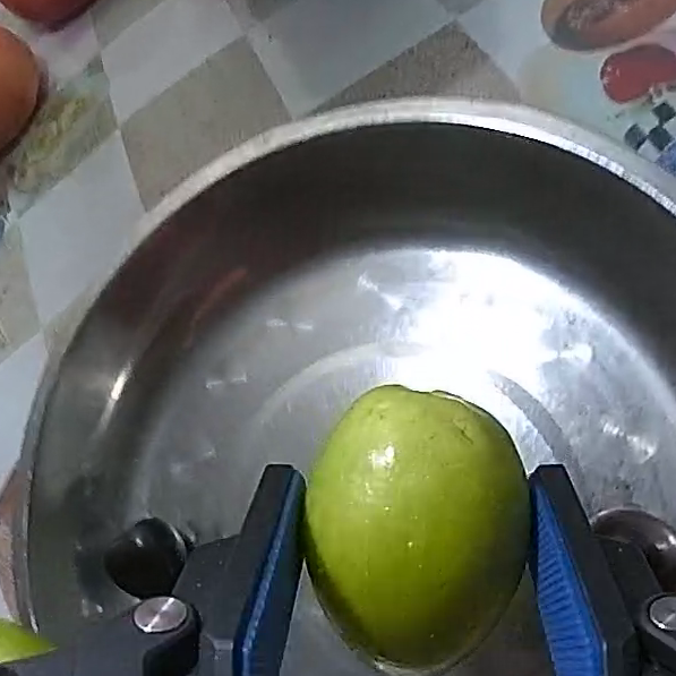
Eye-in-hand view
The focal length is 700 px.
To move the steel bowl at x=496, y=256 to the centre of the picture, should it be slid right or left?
left

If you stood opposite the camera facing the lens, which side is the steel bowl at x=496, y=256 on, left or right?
left

